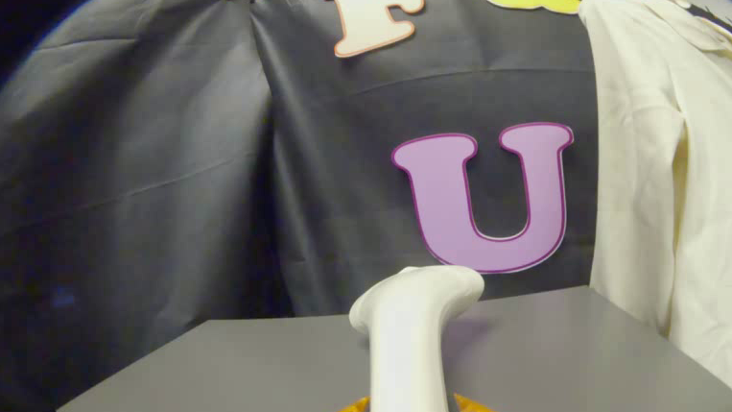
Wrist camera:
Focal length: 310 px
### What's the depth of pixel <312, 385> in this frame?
18.8 cm

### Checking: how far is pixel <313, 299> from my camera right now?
54.3 cm

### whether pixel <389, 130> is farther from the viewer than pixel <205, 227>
Yes

